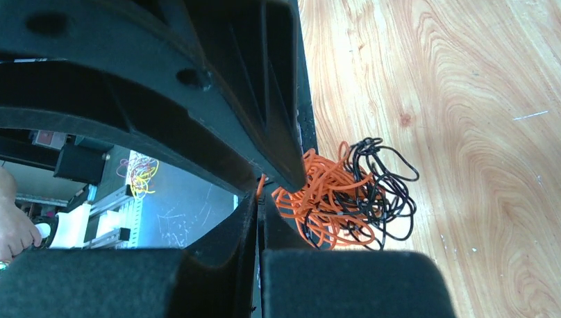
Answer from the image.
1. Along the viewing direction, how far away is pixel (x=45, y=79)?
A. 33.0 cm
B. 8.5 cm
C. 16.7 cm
B
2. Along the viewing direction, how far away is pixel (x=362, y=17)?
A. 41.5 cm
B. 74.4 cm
A
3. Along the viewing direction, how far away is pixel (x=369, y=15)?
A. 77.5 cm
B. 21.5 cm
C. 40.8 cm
C
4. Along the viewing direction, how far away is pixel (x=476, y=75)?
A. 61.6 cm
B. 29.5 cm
B
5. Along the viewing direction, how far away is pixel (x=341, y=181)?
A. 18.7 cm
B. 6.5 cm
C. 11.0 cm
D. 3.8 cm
A
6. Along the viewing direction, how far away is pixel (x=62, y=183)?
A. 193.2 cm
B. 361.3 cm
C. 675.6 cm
B
